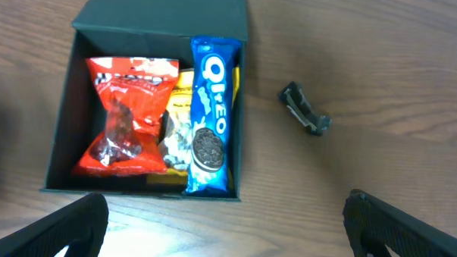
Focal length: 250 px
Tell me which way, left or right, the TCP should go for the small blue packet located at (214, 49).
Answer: The answer is left.
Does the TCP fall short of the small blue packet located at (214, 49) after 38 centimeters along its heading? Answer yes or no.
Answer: no
